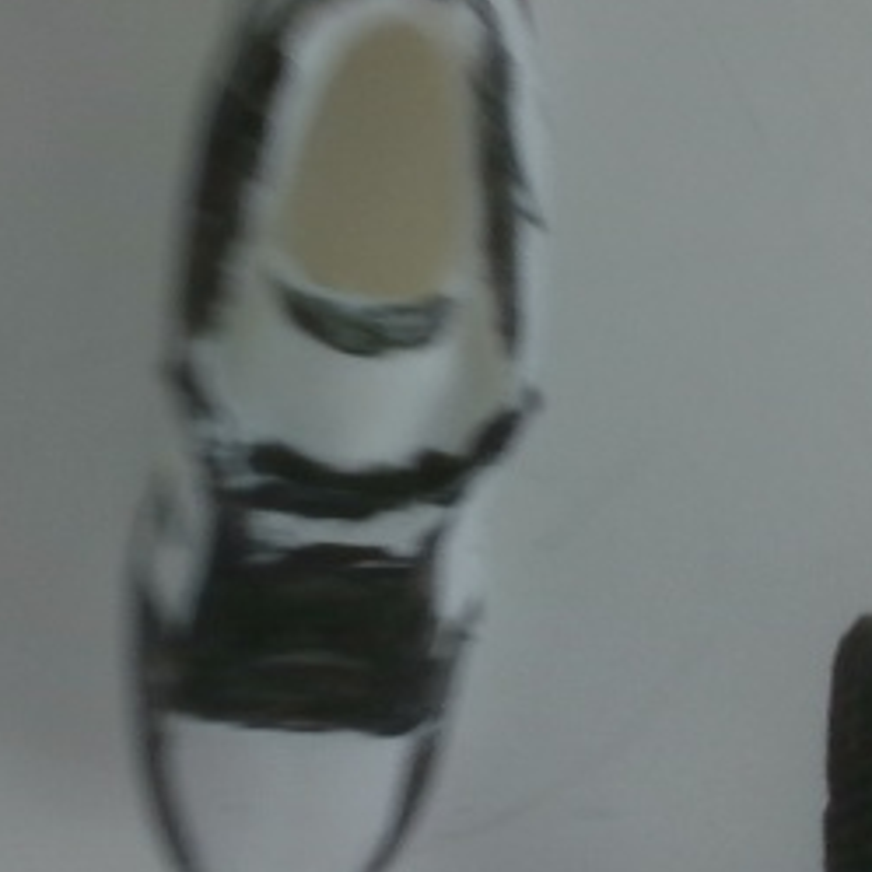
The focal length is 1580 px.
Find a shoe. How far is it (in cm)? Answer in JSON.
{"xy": [348, 351], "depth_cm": 21.4}
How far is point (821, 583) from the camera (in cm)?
26.3
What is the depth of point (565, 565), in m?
0.261
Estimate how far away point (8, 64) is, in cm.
24.6
